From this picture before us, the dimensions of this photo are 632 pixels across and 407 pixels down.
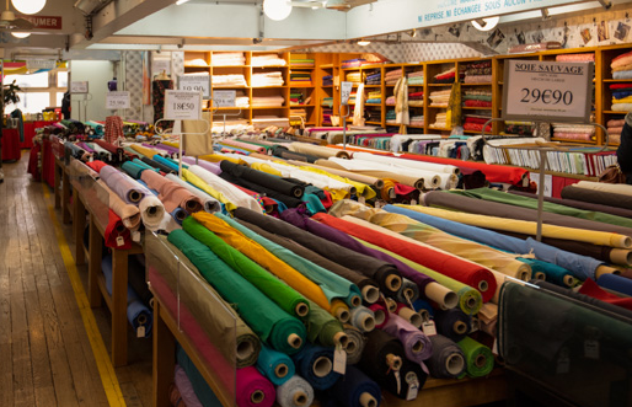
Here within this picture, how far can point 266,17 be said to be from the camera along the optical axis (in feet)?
32.6

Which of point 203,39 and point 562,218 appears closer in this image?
point 562,218

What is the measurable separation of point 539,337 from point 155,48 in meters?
12.1

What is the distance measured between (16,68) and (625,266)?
112 ft

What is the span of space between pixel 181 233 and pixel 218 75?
37.2 feet

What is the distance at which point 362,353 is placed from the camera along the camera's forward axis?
6.55 feet

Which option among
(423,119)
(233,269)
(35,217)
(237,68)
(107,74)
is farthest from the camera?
(107,74)

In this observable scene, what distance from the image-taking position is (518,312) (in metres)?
1.88

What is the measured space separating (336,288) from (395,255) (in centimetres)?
60

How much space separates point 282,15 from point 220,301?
19.1 feet

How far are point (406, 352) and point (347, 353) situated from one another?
183 millimetres

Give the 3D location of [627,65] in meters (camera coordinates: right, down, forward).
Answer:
(3.55, -1.57, 7.78)

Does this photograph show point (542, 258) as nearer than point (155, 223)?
Yes

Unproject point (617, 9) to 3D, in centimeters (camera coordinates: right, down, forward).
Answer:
(380, -245, 863)

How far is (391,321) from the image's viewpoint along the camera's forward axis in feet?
6.85

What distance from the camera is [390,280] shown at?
217 cm

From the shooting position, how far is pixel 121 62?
1730cm

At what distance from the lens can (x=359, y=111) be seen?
13.7 metres

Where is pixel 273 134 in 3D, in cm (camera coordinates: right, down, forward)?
(-60, -97, 959)

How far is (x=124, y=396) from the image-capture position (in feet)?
13.2

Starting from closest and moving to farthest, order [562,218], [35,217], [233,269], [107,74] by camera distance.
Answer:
[233,269] < [562,218] < [35,217] < [107,74]

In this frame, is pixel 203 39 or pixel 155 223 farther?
pixel 203 39

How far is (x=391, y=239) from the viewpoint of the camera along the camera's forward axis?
2800 millimetres
